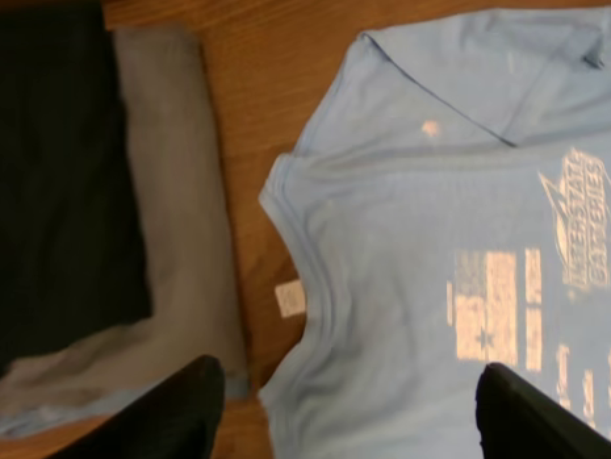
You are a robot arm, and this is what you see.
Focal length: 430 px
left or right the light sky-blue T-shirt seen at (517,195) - right
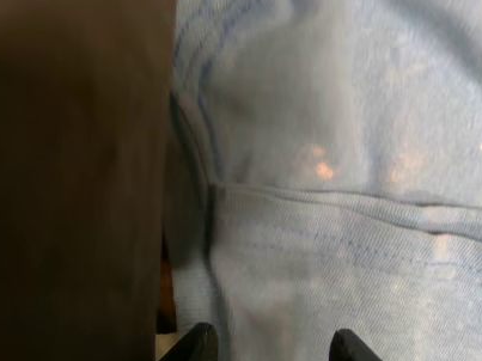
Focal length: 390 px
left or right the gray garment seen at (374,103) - right
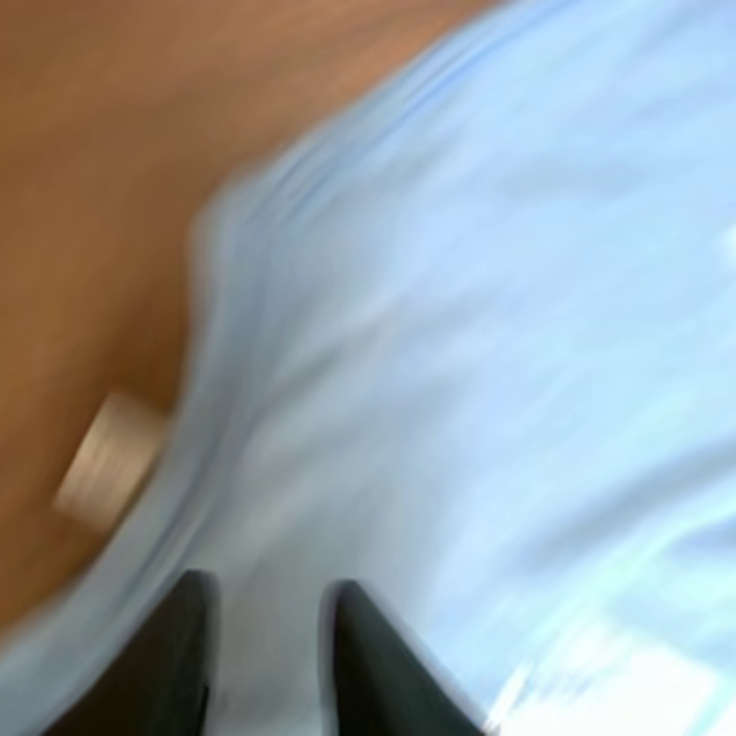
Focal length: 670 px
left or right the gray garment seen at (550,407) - right
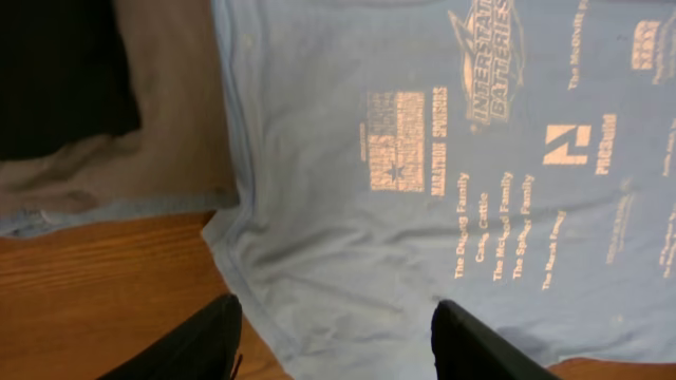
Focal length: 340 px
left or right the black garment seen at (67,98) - left
